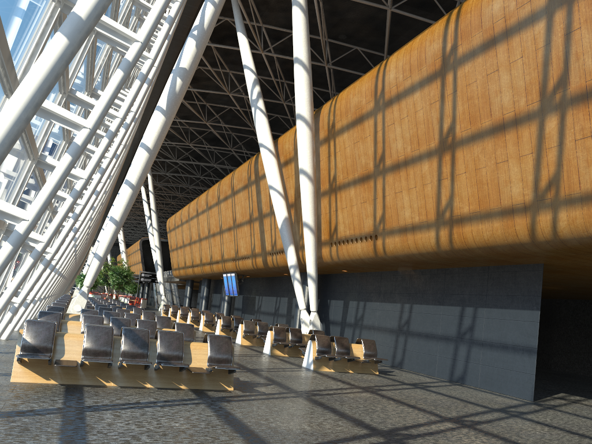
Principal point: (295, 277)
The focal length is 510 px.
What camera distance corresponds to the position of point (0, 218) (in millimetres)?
4997

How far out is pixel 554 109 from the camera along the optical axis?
28.4ft

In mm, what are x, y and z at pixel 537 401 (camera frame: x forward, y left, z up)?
(11219, -5313, -2733)

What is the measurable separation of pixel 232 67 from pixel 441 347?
2744 cm

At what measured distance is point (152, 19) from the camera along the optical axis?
5.55 metres

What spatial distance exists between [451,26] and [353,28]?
67.5ft

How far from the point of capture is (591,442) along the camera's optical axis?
23.9 feet

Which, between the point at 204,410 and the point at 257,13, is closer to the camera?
the point at 204,410

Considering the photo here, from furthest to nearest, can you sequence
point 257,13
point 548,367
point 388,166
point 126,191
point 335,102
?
point 257,13 > point 548,367 > point 335,102 > point 126,191 > point 388,166

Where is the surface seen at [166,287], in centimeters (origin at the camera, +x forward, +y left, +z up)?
(5871, 1495, -118)

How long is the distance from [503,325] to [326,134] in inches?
313

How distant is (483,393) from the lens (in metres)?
11.5

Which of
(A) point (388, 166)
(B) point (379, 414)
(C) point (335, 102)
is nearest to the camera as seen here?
(B) point (379, 414)

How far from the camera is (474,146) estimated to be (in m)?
10.4

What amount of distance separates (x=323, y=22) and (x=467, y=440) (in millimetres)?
25832

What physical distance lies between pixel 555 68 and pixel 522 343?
19.2 feet

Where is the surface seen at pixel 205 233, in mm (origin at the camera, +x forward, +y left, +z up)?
(31827, 5650, 2716)

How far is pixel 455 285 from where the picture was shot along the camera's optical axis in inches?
542

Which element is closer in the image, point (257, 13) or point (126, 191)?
point (126, 191)

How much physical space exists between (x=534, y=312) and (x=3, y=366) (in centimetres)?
1053

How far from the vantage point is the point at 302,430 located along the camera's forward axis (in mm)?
6088

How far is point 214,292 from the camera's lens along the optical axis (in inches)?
1479

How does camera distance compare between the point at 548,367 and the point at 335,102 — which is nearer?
the point at 335,102
